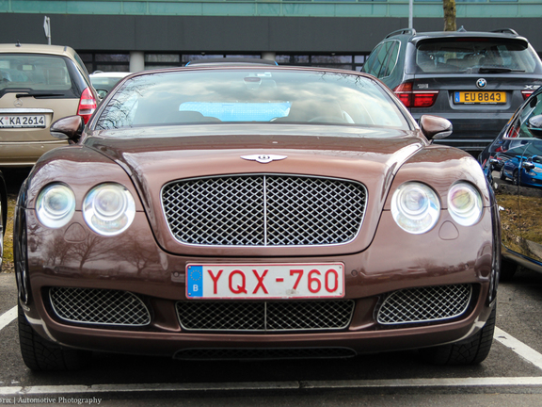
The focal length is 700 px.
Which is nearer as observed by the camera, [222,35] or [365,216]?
[365,216]

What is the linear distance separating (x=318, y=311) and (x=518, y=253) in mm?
2369

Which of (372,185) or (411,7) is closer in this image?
(372,185)

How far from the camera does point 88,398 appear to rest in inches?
108

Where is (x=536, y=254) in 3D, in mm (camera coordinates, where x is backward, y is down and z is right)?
(-4157, 305, 1581)

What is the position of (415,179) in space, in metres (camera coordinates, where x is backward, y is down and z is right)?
(-2.71, -0.09, 0.56)

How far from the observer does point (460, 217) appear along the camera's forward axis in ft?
8.82

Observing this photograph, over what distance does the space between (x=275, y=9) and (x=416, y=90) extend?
20731mm

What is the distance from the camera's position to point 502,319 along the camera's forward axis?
13.2 feet

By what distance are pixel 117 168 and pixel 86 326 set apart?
0.61 m

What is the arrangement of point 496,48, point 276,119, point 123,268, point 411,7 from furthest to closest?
point 411,7, point 496,48, point 276,119, point 123,268

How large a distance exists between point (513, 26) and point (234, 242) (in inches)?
1079

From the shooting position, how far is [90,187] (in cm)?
263

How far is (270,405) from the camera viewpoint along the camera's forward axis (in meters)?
2.68

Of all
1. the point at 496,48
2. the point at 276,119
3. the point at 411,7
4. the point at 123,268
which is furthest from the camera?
the point at 411,7

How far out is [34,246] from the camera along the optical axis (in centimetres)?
257

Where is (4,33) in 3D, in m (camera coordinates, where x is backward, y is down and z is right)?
(-25.99, -6.33, -9.94)

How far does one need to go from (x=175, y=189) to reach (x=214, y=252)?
29cm

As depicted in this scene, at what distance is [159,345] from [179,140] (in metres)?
0.90

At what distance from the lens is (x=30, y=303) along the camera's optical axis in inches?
103

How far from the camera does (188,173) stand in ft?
8.55

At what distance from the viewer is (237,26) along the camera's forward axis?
26.8 meters

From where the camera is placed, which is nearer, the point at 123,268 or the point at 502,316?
the point at 123,268
